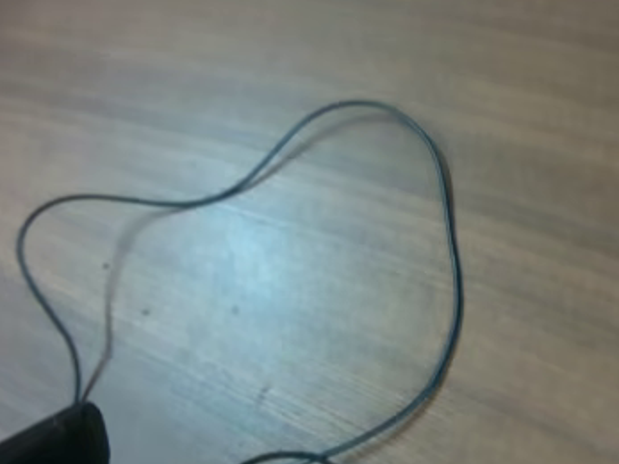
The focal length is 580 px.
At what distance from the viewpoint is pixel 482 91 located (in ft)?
1.218

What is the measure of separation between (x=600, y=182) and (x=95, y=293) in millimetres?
334

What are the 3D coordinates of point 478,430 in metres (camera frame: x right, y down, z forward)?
(0.087, 0.102, 0.290)

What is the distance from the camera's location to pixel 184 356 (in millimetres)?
369

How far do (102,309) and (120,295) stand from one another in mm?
15

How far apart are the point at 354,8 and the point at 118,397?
32.0cm

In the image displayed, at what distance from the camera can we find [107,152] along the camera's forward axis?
467 millimetres

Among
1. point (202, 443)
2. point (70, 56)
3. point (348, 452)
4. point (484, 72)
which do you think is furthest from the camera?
point (70, 56)

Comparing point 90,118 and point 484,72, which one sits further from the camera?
point 90,118

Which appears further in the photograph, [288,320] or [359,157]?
[359,157]

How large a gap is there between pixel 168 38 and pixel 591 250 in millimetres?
377

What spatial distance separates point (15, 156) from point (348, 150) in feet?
0.935

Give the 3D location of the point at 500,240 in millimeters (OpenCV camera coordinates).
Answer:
(112, 5, 326)

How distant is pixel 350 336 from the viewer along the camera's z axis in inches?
13.22

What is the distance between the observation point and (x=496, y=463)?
0.920ft

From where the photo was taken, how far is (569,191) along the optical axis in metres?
0.323

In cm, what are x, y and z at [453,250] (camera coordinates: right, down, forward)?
(8.6, 1.1, 33.3)

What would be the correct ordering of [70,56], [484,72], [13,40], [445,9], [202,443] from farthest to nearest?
[13,40] > [70,56] > [445,9] > [484,72] > [202,443]

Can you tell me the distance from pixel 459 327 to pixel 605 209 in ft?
0.354

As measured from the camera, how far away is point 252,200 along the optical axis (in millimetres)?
401

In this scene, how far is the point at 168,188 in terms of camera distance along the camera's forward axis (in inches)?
16.98

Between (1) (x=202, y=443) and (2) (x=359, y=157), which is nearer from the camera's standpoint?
(1) (x=202, y=443)

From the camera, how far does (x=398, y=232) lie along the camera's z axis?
13.83 inches
